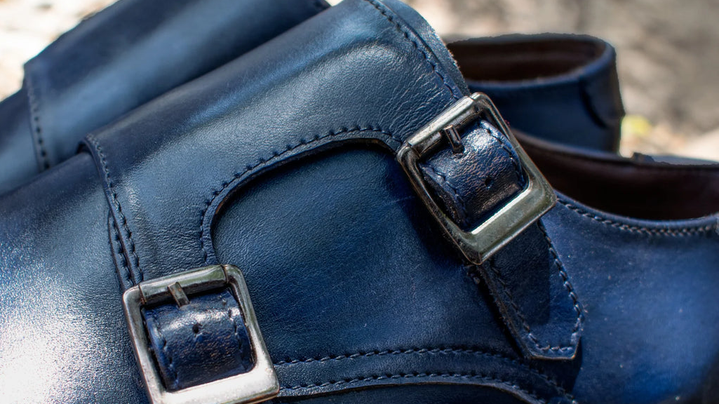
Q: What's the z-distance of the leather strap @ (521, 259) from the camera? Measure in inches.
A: ~10.7 inches
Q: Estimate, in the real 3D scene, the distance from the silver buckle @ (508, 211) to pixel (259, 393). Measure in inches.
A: ~2.6 inches
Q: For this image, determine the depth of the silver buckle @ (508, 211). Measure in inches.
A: ~10.3 inches
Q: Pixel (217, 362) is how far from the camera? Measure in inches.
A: ~9.8 inches
